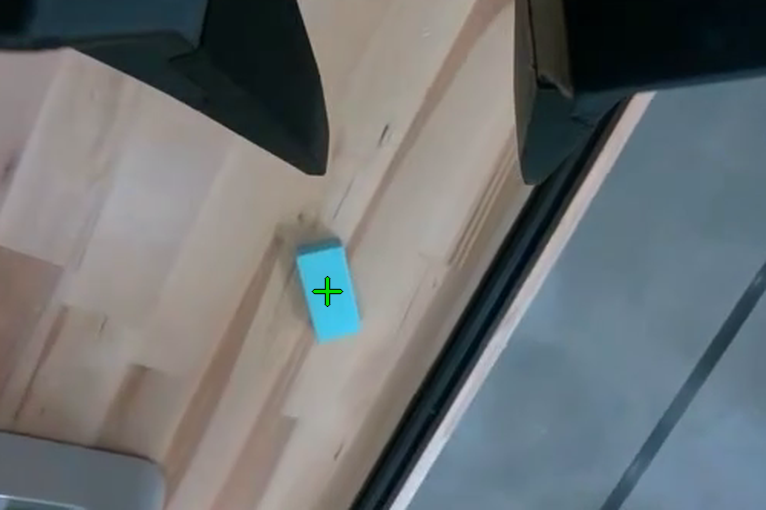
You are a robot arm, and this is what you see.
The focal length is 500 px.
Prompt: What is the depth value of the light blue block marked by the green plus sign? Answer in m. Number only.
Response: 0.307

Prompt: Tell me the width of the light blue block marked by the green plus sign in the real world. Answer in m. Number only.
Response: 0.031

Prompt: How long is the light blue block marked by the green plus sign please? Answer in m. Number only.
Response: 0.063

